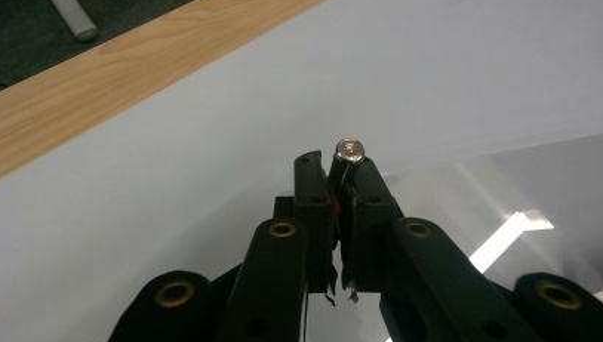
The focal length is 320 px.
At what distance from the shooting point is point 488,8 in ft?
0.82

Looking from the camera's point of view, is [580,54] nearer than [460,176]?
No

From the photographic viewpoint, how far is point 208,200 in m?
0.17

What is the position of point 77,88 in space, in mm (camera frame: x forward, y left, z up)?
(227, 160, 59)

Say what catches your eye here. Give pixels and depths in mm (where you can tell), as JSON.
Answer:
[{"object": "transparent sheet", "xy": [505, 206]}, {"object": "small round metal snap", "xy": [350, 148], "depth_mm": 89}]

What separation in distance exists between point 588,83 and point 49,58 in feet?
4.48

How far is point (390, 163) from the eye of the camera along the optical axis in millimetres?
186

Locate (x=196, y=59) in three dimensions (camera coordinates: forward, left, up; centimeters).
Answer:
(24.3, 8.0, 8.5)

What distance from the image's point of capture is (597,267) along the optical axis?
162mm

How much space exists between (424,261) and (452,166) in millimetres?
140

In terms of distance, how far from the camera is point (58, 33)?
1.10m

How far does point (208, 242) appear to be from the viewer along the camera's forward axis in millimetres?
163

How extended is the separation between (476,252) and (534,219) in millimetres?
40

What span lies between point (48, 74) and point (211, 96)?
5.22 inches

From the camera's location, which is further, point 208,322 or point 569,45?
point 569,45

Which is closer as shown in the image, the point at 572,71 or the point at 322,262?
the point at 322,262

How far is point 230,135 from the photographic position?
0.626 feet

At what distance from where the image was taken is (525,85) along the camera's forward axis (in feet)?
0.71
